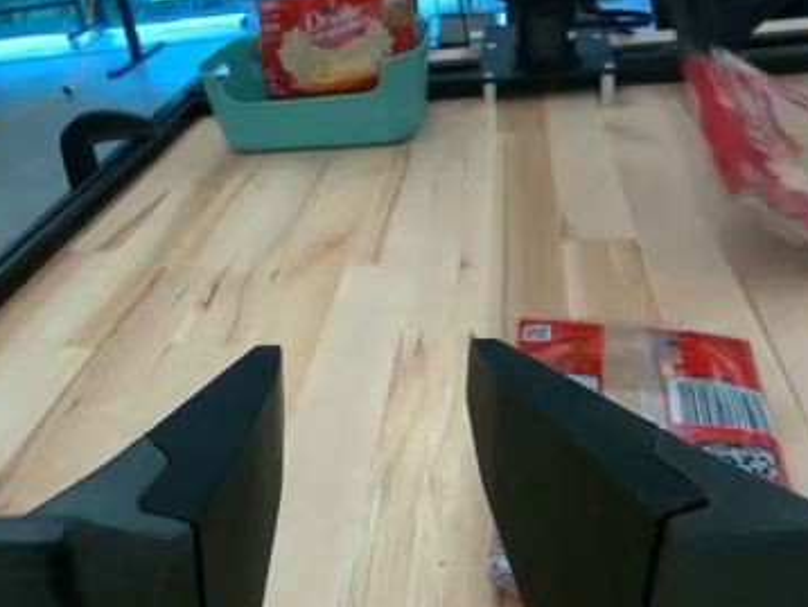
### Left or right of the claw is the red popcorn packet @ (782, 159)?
right

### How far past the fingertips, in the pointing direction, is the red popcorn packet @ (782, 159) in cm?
around 30 cm

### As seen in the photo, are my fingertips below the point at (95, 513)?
no

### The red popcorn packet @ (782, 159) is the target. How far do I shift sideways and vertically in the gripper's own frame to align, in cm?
right: 25 cm and down: 4 cm

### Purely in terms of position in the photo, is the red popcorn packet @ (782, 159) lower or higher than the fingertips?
higher

